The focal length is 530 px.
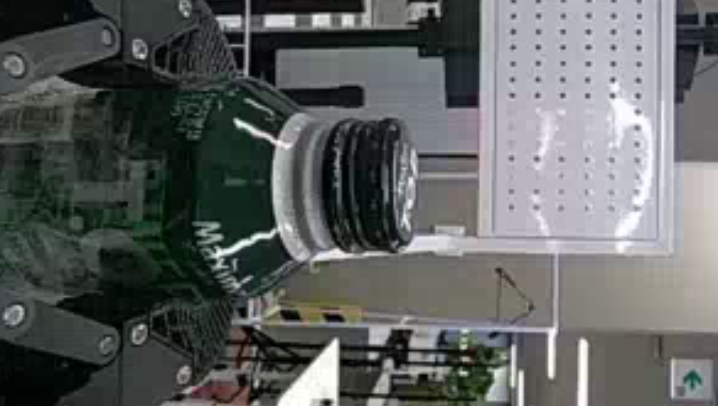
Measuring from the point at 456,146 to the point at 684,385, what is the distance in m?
1.69

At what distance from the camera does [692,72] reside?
1.18m

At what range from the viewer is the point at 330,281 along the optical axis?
2004mm

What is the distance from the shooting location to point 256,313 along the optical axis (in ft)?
5.95

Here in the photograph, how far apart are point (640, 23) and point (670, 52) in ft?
0.14

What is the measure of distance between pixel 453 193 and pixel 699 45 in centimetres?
94.2

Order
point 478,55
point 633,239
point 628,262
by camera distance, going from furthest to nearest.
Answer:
point 628,262 → point 478,55 → point 633,239

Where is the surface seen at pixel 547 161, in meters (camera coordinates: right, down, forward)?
(0.187, -0.042, 0.510)

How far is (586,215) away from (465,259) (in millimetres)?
1392

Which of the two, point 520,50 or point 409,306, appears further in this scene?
point 409,306

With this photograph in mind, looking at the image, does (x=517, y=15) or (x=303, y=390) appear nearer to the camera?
(x=517, y=15)

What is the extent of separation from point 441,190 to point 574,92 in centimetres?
139.9

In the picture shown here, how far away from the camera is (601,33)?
1.642 ft

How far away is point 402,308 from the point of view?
193.1cm

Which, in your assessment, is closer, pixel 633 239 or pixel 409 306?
pixel 633 239

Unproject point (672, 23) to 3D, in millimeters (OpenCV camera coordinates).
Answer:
(307, -177, 484)

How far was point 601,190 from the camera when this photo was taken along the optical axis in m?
0.50

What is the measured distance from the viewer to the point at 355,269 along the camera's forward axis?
1978 mm

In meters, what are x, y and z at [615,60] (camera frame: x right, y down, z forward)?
(0.255, -0.142, 0.497)

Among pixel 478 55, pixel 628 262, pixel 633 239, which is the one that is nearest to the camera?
pixel 633 239

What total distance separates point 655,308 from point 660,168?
1.48 meters

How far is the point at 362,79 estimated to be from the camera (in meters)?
1.99

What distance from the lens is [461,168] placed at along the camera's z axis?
75.21 inches
